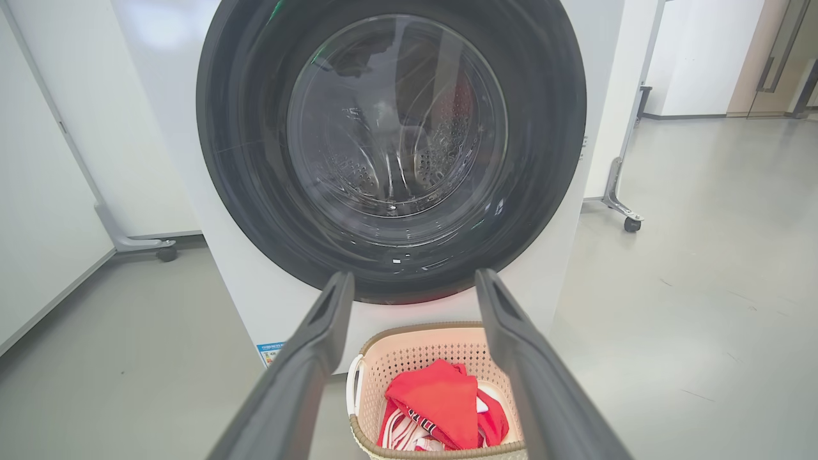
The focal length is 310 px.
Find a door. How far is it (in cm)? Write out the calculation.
Location: (243, 159)
Opposite edges: (202, 152), (579, 152)
Apparent span = 579 - 202 = 377 px
True span ~ 44.8 cm
Distance = focal length * true span / apparent span = 310 * 44.8 / 377 = 36.8 cm
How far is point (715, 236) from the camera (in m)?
1.021
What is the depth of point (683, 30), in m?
2.405
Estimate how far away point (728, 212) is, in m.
1.172
